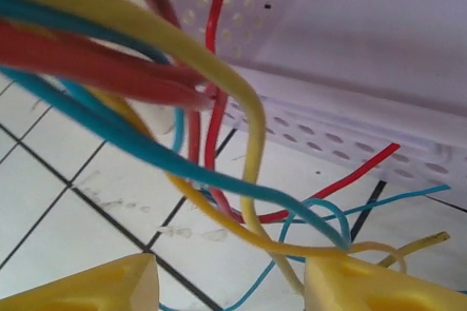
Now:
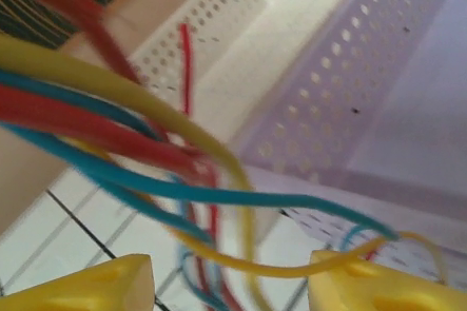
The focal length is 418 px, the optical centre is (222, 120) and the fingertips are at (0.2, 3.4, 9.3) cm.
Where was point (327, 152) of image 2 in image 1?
[237, 42]
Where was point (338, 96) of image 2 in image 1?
out of view
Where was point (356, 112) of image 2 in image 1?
[268, 7]
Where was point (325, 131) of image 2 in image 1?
[236, 22]
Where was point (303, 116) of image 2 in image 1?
[214, 6]
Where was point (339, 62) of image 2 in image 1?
out of view
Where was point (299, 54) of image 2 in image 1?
out of view
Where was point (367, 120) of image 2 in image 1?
[278, 16]
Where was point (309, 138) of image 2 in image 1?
[220, 28]
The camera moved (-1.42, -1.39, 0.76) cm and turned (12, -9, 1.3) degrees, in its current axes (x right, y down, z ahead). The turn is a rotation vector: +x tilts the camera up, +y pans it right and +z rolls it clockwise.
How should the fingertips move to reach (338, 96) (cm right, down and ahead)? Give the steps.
Match in image 1: out of view, so can't triangulate
Depth: about 28.0 cm
Right of the camera = (x - centre x) * depth / focal length = (338 - 222) * 28.0 / 418 = 7.8 cm
Down from the camera = (y - centre y) * depth / focal length = (96 - 120) * 28.0 / 418 = -1.6 cm
From the fingertips = (right, down, depth) - fingertips = (7.8, -1.6, 28.0) - (0.2, 3.4, 9.3) = (7.6, -5.0, 18.7) cm
Would closing now pinch that exact spot? no
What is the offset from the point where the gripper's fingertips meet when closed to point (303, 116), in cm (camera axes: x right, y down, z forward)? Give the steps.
Match in image 1: (214, 6)
Lens distortion: small
Corrected for the turn = (214, 6) rotated by (-12, 9, -1.3) degrees = (278, 95)
Shift in x = 278 - 303 = -25 px
Pixels from centre = 278 - 222 = 56 px
Depth = (focal length * move right - pixels from centre * move ahead) / shift = (418 * (-1.42) - 56 * 0.76) / (-25) = (-593.56 - 42.56) / (-25) = -636.12 / (-25) = 25.4 cm
Right of the camera = (x - centre x) * depth / focal length = (303 - 222) * 25.4 / 418 = 4.9 cm
Down from the camera = (y - centre y) * depth / focal length = (116 - 120) * 25.4 / 418 = -0.2 cm
From the fingertips = (right, down, depth) - fingertips = (4.9, -0.2, 25.4) - (0.2, 3.4, 9.3) = (4.7, -3.6, 16.1) cm
Would closing now pinch that exact spot? no
